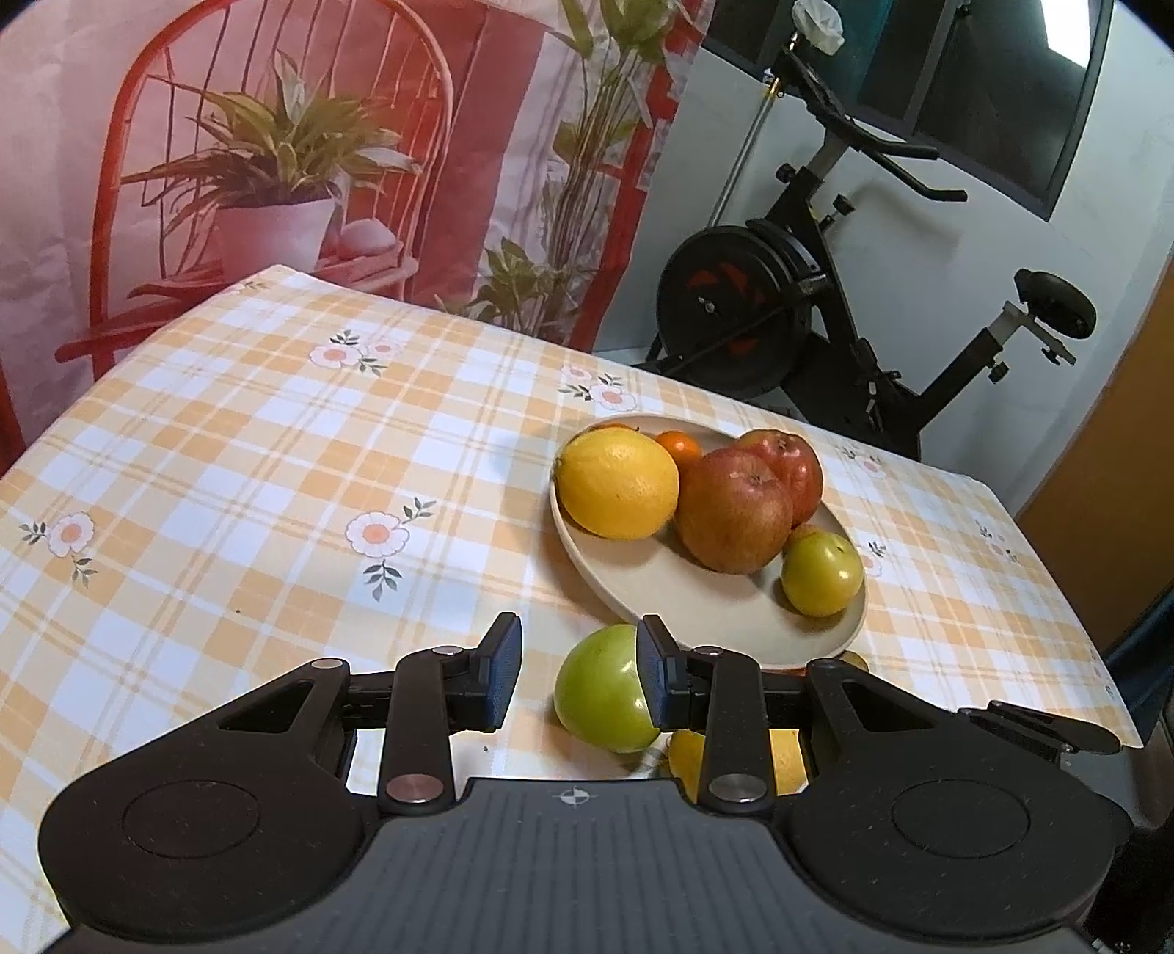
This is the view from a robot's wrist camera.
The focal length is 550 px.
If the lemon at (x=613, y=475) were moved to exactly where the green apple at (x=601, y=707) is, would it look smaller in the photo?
No.
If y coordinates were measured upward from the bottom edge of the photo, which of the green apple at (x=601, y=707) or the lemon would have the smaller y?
The green apple.
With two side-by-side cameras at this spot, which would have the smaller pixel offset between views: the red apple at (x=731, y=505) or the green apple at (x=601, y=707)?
The red apple.
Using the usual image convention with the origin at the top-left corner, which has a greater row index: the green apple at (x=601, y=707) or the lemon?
The green apple.
